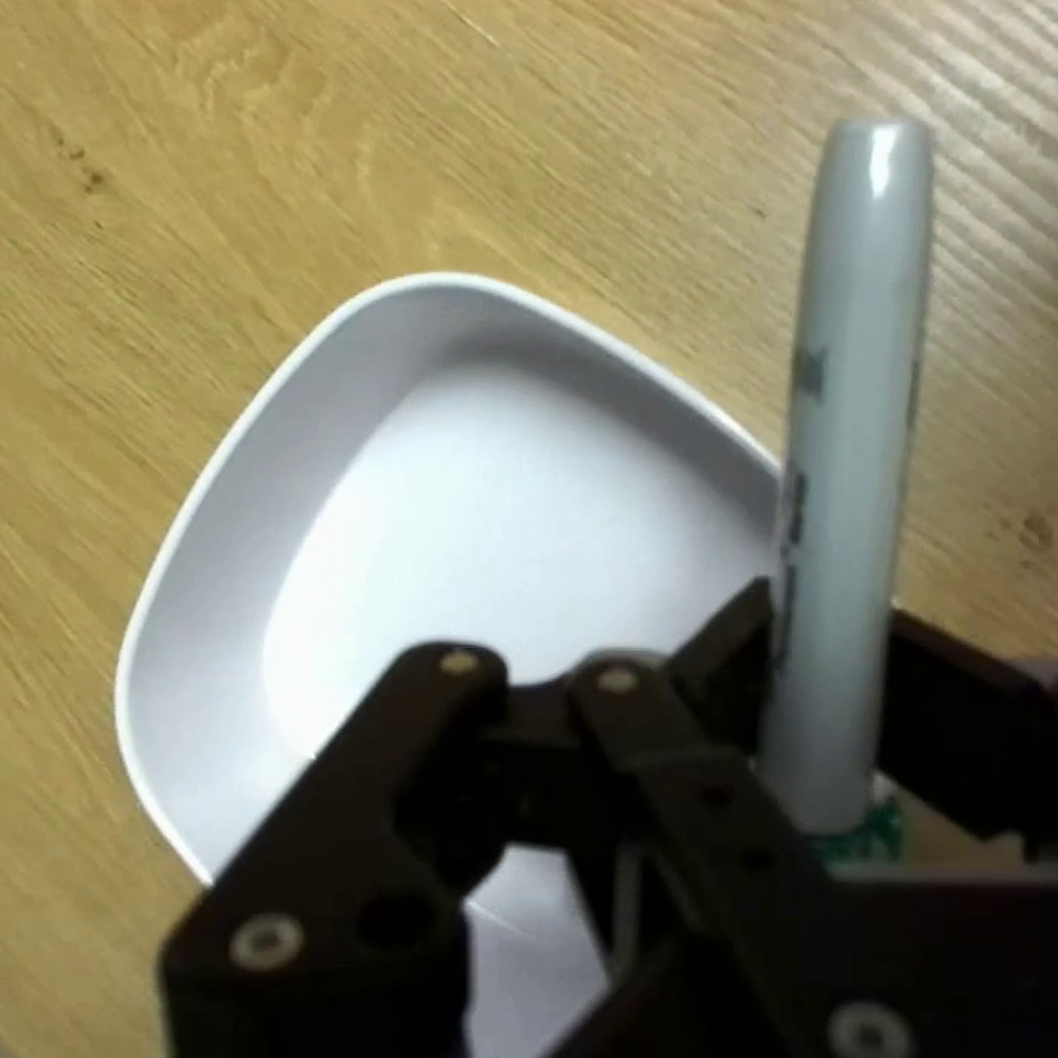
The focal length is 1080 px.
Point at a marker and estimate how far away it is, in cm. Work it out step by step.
Pixel: (848, 470)
Opposite edges: (781, 489), (905, 495)
Size in the image = √((905 − 781)² + (495 − 489)²) = 124 px
Physical size ≈ 1.5 cm
Depth = focal length × physical size ÷ size in the image = 1080 × 1.5 ÷ 124 = 13.1 cm
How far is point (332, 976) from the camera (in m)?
0.083
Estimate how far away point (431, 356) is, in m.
0.302
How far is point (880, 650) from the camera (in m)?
0.135
